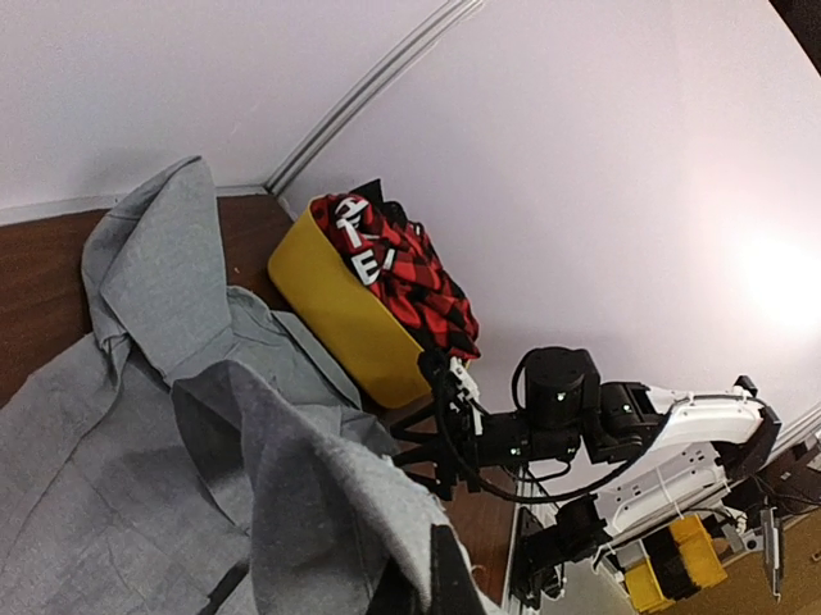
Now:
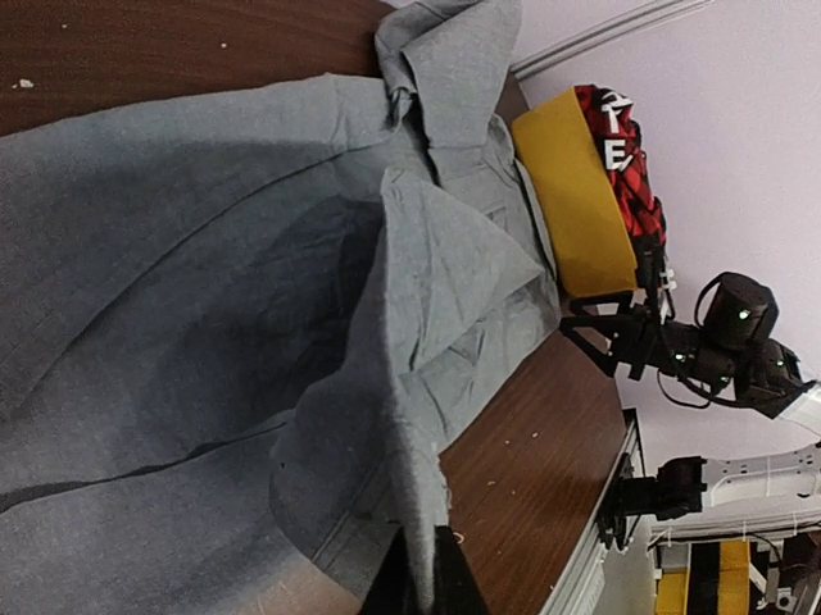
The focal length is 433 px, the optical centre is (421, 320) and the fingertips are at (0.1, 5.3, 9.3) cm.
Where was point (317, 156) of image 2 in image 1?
[54, 467]
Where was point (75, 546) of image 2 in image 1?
out of view
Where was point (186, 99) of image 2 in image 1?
out of view
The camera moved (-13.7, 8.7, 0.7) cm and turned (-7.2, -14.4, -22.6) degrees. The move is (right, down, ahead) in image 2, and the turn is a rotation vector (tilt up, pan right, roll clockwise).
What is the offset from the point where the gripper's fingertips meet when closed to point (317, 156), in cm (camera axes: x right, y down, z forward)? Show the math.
Match in image 1: (54, 467)
Lens distortion: too large to triangulate
Depth by eye ~ 27.0 cm
Right of the camera ~ -7.0 cm
Down from the camera ~ -11.0 cm
From the fingertips = (right, down, depth) - fingertips = (-7.0, -11.0, 27.0) - (0.1, 5.3, 9.3) = (-7.1, -16.3, 17.7) cm
Would closing now pinch that exact spot? no
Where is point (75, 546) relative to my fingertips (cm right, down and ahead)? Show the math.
Match in image 1: out of view, so can't triangulate
Depth by eye ~ 11.9 cm
Right of the camera ~ -14.0 cm
Down from the camera ~ 9.1 cm
From the fingertips = (right, down, depth) - fingertips = (-14.0, 9.1, 11.9) - (0.1, 5.3, 9.3) = (-14.1, 3.8, 2.6) cm
Would closing now pinch that exact spot? no
